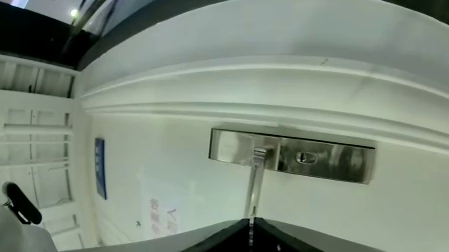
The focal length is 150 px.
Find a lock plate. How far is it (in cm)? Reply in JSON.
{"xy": [295, 156], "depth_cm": 26.8}
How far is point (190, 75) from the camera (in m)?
0.288
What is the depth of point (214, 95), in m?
0.284
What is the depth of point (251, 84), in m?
0.252
